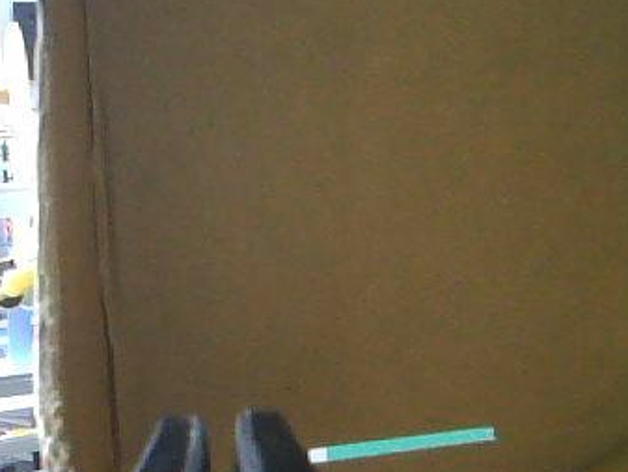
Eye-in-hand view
Distance of the surface at (x=520, y=181) from the lens? A rough figure will do.
Answer: 0.30 m
Distance of the surface at (x=600, y=163) from the lens? A rough figure will do.
Answer: 0.31 m
Distance of the surface at (x=384, y=282) from the lens? A rough figure will do.
Answer: 0.28 m
